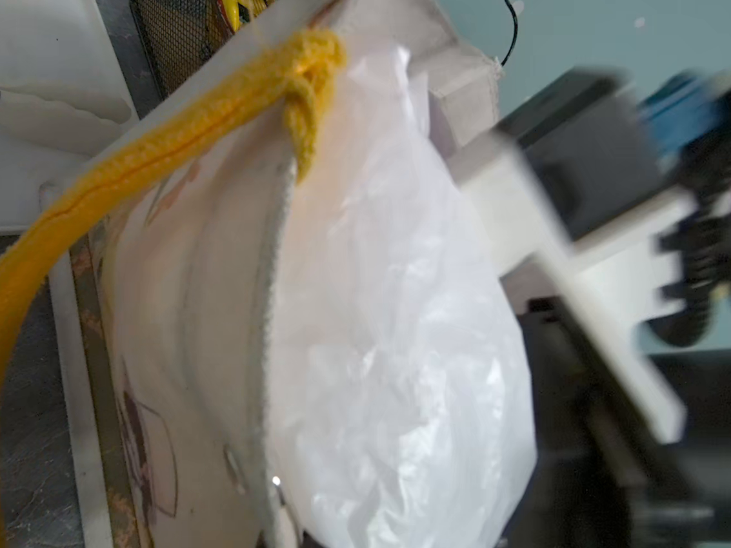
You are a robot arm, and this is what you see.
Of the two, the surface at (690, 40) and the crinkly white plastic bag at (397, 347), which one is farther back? surface at (690, 40)
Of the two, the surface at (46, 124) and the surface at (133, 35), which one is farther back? surface at (133, 35)
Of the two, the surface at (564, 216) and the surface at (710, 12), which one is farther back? surface at (710, 12)
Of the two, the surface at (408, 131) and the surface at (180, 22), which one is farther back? surface at (180, 22)
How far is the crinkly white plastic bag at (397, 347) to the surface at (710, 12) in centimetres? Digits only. 57.5
